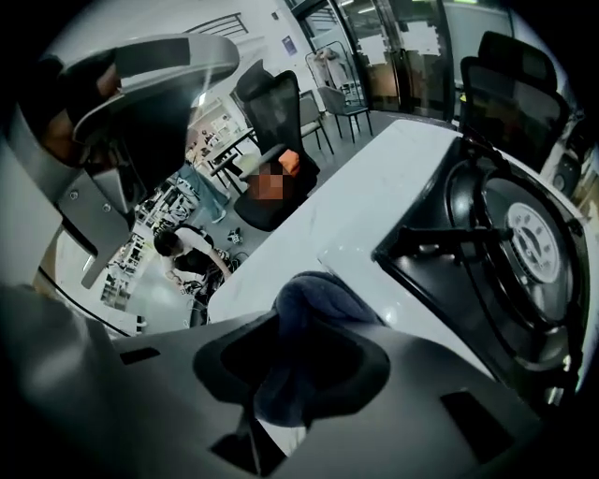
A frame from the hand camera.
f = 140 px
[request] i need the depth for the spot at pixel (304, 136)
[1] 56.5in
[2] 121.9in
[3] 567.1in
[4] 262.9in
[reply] 1
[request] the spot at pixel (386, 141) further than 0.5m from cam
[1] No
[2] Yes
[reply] 1
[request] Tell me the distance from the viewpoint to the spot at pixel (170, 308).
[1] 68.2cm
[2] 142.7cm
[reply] 2
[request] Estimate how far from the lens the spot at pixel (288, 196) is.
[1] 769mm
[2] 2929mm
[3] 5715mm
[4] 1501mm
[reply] 1
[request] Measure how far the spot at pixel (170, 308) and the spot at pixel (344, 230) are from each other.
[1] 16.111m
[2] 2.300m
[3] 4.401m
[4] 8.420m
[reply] 2
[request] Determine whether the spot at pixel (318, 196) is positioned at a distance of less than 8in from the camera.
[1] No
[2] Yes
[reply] 1
